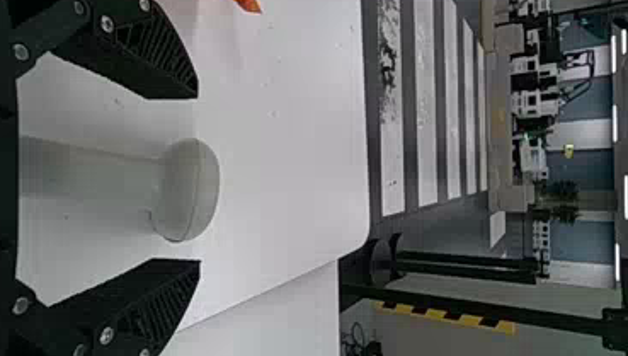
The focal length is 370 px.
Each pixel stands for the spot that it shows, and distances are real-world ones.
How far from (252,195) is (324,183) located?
12.7 centimetres

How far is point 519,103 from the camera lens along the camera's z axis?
318.18 inches

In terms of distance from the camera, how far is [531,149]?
799.8 centimetres

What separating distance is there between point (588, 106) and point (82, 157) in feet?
50.841

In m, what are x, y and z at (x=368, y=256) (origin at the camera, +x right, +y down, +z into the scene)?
(0.338, 0.484, 2.278)

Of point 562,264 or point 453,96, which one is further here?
point 562,264

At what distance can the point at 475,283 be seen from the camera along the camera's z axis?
8.845ft

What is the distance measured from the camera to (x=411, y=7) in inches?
116.69

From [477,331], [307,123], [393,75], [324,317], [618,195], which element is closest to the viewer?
[307,123]

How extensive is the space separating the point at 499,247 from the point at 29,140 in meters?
7.732

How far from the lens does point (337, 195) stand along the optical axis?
0.495 m

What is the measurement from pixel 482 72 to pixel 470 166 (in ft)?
5.903

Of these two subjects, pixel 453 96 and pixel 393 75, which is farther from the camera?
pixel 453 96

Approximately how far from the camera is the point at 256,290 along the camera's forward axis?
0.372m

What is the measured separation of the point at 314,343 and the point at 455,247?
12.859ft

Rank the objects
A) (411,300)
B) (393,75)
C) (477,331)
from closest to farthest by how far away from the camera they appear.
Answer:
(411,300) < (477,331) < (393,75)

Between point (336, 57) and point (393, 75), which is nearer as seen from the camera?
point (336, 57)

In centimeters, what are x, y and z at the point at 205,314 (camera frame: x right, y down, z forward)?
(-9.4, 11.8, 32.2)

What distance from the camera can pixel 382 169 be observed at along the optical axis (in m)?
2.454

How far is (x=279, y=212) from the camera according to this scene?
39.9 centimetres

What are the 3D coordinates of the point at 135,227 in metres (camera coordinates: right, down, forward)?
(-0.129, 0.036, 0.272)

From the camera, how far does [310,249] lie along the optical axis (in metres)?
0.446

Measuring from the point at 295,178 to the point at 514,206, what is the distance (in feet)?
21.142
